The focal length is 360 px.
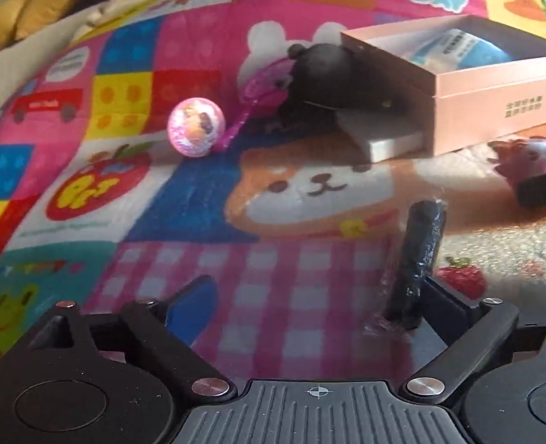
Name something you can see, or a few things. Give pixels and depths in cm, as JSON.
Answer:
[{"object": "glitter ball", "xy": [195, 125], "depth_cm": 32.2}, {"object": "flat white box", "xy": [385, 134], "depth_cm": 26.5}, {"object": "black plush", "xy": [326, 76], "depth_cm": 30.2}, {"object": "pink wand", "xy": [263, 90], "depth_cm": 39.7}, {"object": "colourful play mat", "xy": [121, 212], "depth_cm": 28.5}]

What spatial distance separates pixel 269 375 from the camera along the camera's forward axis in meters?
0.152

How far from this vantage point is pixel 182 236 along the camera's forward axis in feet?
0.802

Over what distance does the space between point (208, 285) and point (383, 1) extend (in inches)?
17.88

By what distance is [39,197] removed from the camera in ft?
1.206

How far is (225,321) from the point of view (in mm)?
180

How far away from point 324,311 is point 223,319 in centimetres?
5.1

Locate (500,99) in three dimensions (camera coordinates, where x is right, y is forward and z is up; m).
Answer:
(0.178, 0.236, 0.095)

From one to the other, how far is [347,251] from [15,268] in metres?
0.286

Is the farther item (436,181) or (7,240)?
(7,240)

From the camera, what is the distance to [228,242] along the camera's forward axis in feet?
0.758

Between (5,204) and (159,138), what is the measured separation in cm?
25.0

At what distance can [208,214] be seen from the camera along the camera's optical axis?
0.260 meters

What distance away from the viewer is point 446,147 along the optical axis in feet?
0.833

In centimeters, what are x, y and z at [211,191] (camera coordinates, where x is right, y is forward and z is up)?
(-4.8, 28.3, 2.3)

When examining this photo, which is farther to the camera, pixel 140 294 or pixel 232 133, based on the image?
pixel 232 133

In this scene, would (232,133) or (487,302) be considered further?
(232,133)

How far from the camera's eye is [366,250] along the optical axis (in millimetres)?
203
